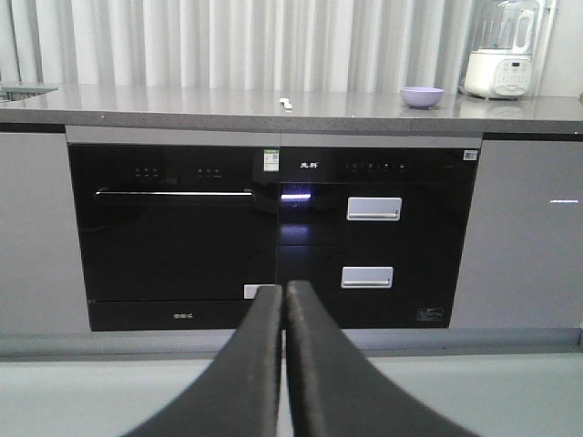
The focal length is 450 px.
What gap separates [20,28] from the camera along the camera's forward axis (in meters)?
1.72

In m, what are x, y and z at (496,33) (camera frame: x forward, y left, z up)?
(1.725, -0.813, 0.629)

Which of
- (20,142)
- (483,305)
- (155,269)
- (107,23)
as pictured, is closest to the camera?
(20,142)

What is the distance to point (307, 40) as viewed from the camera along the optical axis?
178.2 cm

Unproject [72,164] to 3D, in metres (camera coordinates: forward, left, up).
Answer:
(1.252, 0.580, 0.095)

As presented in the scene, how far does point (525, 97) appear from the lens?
5.810ft

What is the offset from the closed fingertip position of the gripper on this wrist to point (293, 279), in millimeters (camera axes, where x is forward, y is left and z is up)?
(1311, -36, -226)

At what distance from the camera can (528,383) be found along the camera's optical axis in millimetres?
1473

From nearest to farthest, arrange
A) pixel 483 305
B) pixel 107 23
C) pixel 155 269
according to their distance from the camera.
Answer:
pixel 155 269
pixel 483 305
pixel 107 23

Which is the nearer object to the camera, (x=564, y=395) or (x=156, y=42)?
(x=564, y=395)

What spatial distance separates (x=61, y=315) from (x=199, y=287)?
442 mm

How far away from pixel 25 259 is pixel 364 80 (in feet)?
4.55

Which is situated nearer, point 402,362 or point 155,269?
point 155,269

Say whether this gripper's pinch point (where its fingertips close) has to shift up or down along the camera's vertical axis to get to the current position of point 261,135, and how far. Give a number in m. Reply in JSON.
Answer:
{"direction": "up", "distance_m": 0.209}

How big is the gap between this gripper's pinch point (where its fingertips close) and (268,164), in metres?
1.18

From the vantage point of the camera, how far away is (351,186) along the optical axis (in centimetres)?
133.5

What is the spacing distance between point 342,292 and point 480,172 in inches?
22.05

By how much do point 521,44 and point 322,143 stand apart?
955mm

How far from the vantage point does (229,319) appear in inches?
57.87

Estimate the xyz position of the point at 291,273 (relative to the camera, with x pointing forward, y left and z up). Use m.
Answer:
(1.424, -0.027, -0.237)

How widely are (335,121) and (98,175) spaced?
680 millimetres

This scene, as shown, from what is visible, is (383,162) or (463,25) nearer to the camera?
(383,162)

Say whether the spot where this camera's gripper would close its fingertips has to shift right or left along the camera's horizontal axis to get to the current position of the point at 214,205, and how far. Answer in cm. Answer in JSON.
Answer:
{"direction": "left", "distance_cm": 20.0}

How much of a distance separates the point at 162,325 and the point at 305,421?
148.4 cm

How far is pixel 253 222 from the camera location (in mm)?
1352

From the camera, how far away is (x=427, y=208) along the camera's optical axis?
137.6 cm

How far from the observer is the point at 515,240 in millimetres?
1425
